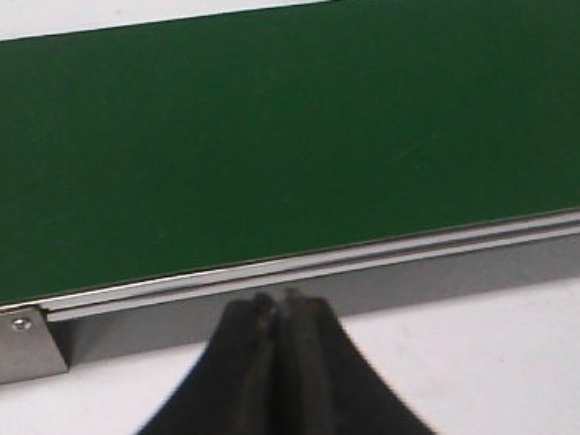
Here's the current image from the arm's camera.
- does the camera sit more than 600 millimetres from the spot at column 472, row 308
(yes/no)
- no
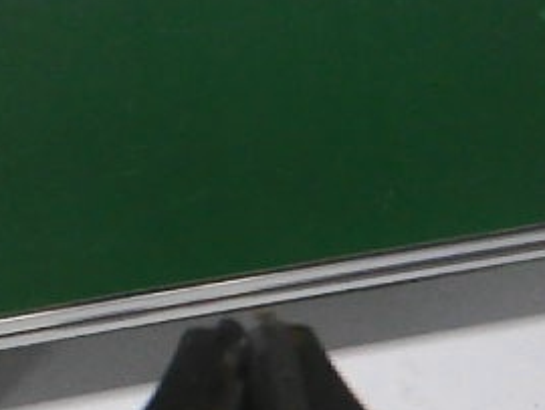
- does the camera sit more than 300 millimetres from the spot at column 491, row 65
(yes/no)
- yes
